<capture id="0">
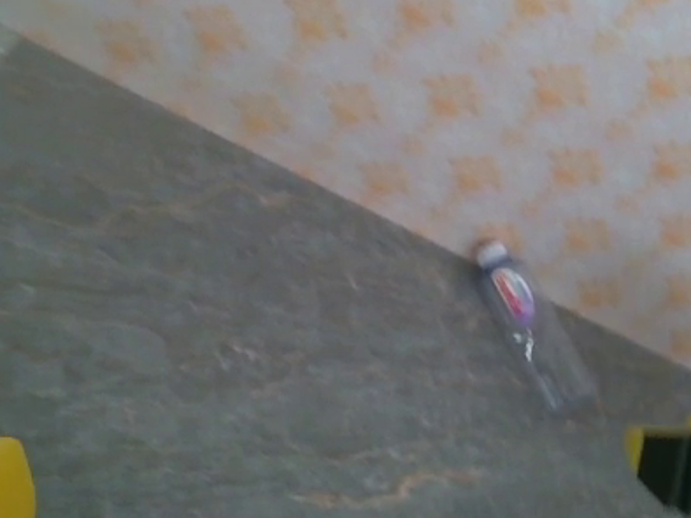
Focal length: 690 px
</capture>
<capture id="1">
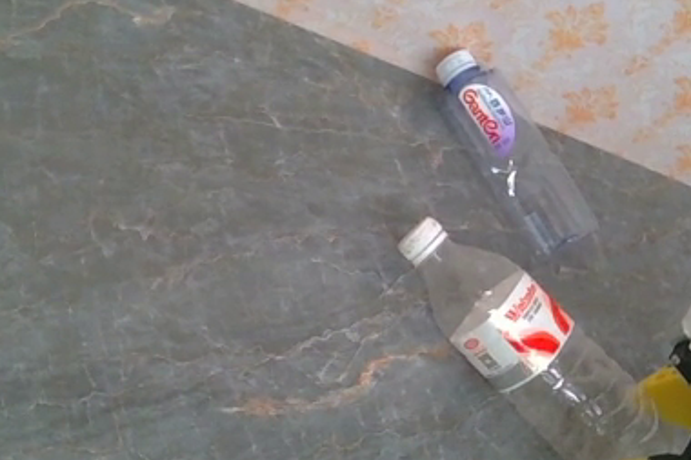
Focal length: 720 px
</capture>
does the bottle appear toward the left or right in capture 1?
right

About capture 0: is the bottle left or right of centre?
right

